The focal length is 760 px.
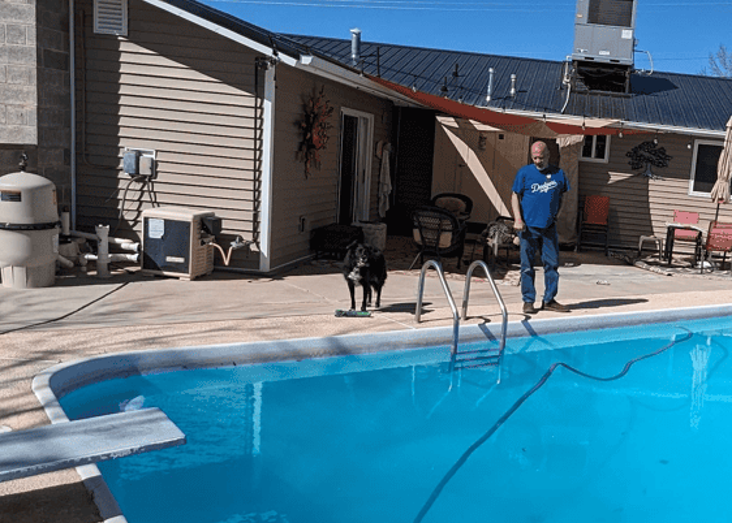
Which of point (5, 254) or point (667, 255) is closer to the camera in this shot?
point (5, 254)

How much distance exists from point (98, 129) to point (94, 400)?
4.94 meters

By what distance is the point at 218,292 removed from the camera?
8426 millimetres

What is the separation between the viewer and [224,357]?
618 centimetres

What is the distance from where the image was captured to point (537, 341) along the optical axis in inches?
285

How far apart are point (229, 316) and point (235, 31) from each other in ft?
11.0

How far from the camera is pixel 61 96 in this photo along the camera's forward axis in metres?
9.50

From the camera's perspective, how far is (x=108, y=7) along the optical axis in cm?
939

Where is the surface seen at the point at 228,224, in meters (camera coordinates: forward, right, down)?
(9.50, -1.44, -0.44)

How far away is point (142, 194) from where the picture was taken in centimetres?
965

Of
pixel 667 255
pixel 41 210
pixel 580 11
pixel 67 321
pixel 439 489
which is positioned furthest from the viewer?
pixel 580 11

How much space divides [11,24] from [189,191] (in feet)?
7.71

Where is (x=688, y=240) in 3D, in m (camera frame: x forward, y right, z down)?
(11.92, 5.46, -0.38)

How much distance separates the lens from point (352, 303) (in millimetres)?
7334

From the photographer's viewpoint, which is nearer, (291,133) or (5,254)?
(5,254)

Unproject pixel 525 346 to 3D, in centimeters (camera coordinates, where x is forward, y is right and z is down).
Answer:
(714, 156, 82)

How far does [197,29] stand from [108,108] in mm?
1365

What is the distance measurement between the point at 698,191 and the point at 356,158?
6140mm

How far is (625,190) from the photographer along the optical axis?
1319cm

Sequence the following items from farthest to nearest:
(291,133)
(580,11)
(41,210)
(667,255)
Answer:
(580,11) → (667,255) → (291,133) → (41,210)

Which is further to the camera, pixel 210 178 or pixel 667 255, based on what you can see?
pixel 667 255

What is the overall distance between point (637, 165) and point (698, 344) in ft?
20.3

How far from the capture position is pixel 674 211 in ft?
42.5
